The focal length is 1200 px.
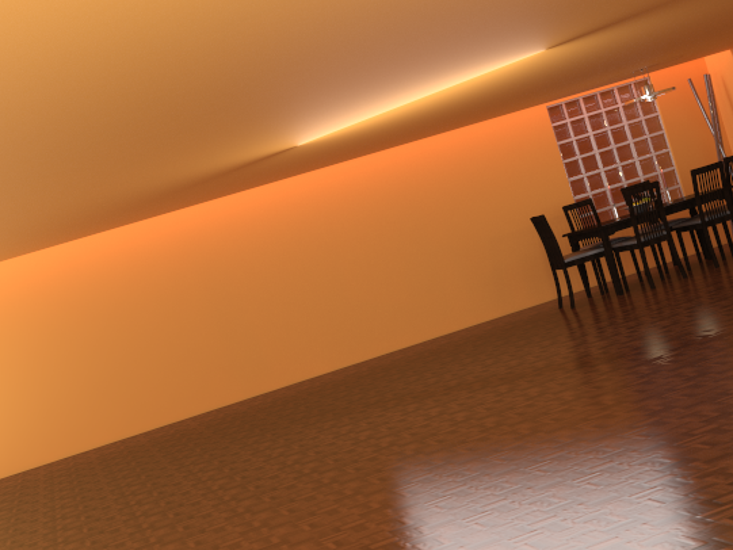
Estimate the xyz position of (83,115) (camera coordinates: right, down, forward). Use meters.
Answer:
(-0.99, -0.56, 4.13)

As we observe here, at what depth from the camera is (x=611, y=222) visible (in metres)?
9.89

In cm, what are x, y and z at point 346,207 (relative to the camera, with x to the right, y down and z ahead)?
(-18, -59, 1072)

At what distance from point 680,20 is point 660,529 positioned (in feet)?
15.1

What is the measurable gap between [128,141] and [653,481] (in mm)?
2572

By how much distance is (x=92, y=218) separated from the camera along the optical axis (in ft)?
27.0

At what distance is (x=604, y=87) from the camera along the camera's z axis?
11.4 m

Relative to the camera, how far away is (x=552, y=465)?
457cm

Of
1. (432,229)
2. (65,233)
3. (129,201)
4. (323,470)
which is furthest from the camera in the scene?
(432,229)

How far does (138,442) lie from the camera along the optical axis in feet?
31.1

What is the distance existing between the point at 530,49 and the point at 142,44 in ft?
11.2

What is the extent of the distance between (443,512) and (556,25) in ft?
8.30

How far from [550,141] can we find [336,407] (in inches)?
167

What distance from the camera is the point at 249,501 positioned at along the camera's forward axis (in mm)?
5577

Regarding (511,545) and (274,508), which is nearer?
(511,545)

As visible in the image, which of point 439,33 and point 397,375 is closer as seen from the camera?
point 439,33

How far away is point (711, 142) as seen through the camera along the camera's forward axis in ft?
38.3

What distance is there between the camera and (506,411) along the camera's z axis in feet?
19.8

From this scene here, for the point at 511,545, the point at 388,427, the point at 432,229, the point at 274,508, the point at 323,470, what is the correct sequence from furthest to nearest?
the point at 432,229
the point at 388,427
the point at 323,470
the point at 274,508
the point at 511,545

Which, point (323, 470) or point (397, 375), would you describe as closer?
point (323, 470)

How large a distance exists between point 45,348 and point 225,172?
3.02 m

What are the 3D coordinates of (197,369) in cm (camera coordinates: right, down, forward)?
(-146, 81, 1029)

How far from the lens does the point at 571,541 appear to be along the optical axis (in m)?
3.54
